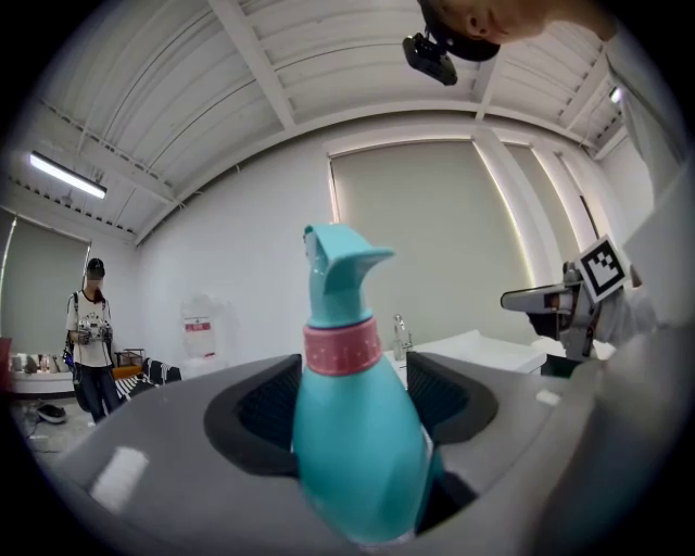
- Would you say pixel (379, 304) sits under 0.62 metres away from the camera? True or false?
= False
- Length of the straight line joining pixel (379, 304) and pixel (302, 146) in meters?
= 1.59
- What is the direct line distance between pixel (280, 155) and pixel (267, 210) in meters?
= 0.65
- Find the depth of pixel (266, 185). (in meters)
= 1.26
